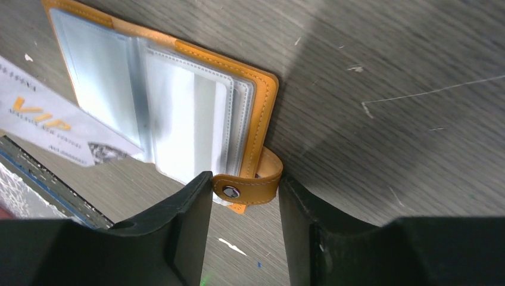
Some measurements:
Query: Robot, how far forward along the tool axis is the white credit card at (43, 118) from your fingertips? (in millimetres) Use a full sentence.
Result: Counting only the direction the gripper points, the white credit card at (43, 118) is ahead of the jaw tips by 11 millimeters.
Query: Estimate how far the wallet sits to the left or right of the gripper tips. (in millimetres) Use a full sentence.
Result: Relative to the jaws, the side-to-side position of the wallet is 32 millimeters to the left.
Query: Test item: indicate whether the white credit card at (43, 118) is located left or right of the gripper. Use a full sentence.
Result: Measured against the claw, the white credit card at (43, 118) lies left.
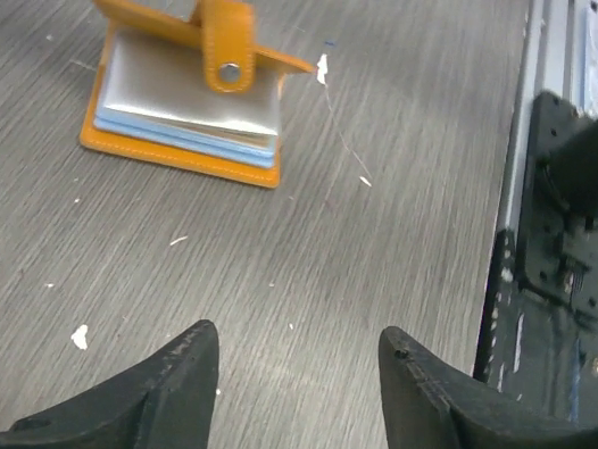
Query: Robot, how far forward along the tool axis is the orange wallet from your fingertips? (in millimetres) Use a full sentence.
Result: Counting only the direction the gripper points, the orange wallet is ahead of the jaw tips by 127 millimeters.
Query: Estimate how far the orange wallet sits to the left or right of the gripper tips. (in millimetres) Use a full sentence.
Result: Relative to the jaws, the side-to-side position of the orange wallet is 35 millimeters to the left.
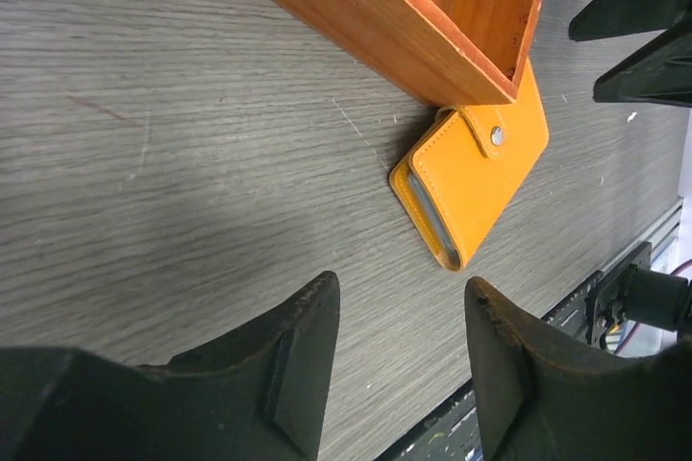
Query: Robot, how far forward along the tool axis is the wallet from your fingertips? (in millimetres) Use a full sentence.
Result: Counting only the direction the gripper points, the wallet is ahead of the jaw tips by 66 millimeters.
Query: Estimate how far the wallet sits to the left or right of the gripper tips. (in millimetres) Use a full sentence.
Result: Relative to the jaws, the side-to-side position of the wallet is 28 millimeters to the right.
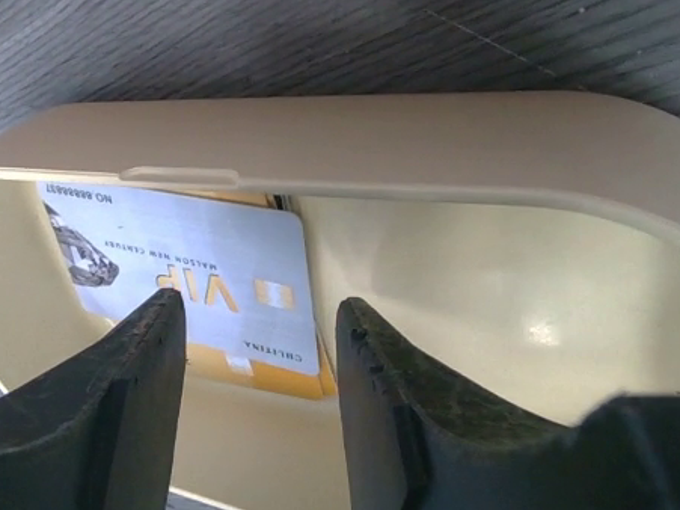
Query: Robot, how far forward along the tool axis is the white VIP card from your fingertips? (in millimetres) Use a full sentence.
Result: Counting only the direction the gripper points, the white VIP card is ahead of the jaw tips by 30 millimeters.
Query: Estimate how far the white VIP card sits to the left or right of the gripper tips. (in millimetres) Use a full sentence.
Result: Relative to the jaws, the side-to-side position of the white VIP card is 31 millimeters to the left.
